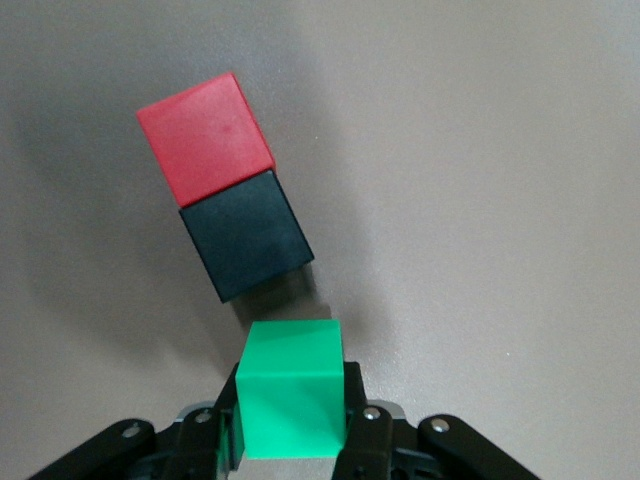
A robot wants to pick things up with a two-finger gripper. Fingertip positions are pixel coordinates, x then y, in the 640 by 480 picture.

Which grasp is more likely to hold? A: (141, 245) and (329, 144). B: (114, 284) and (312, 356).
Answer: A

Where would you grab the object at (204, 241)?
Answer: [[168, 225], [304, 167]]

